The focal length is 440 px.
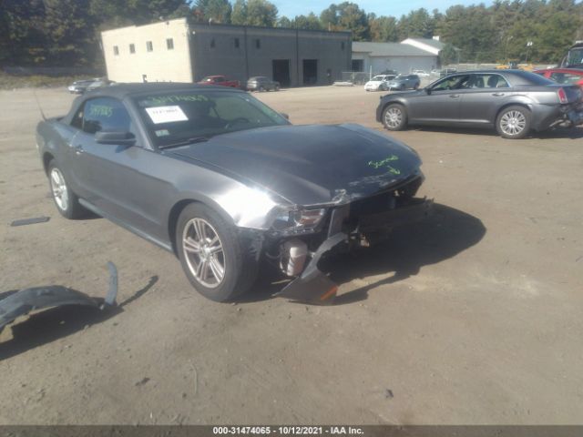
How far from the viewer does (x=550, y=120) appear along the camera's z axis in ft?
29.0

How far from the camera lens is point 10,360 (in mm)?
2766

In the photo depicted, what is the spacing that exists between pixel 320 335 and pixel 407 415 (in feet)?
2.67

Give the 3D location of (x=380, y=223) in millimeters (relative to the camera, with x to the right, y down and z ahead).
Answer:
(658, 37, 3242)

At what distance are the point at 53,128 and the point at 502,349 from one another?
17.1ft

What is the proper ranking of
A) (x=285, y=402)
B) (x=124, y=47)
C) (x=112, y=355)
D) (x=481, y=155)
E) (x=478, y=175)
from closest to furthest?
(x=285, y=402) → (x=112, y=355) → (x=478, y=175) → (x=481, y=155) → (x=124, y=47)

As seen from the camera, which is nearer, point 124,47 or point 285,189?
point 285,189

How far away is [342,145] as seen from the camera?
359 cm

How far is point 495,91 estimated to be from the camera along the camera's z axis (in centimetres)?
938

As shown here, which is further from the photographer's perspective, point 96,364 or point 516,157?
point 516,157

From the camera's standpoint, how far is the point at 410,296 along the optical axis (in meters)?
3.34

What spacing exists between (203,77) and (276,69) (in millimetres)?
10724

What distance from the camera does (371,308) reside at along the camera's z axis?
3.20 meters

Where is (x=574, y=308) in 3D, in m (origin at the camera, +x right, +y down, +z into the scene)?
(2.03, 0.64, 3.13)

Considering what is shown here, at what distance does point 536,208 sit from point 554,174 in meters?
1.96

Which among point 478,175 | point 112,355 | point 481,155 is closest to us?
point 112,355

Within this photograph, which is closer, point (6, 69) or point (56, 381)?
point (56, 381)

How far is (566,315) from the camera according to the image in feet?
10.0

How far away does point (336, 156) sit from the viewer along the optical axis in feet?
11.1

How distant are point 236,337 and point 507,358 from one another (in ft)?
5.58

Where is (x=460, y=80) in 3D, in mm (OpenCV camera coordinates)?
(3900, -3185, 10094)

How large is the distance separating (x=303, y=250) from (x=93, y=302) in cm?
163

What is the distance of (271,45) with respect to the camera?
50.8 m
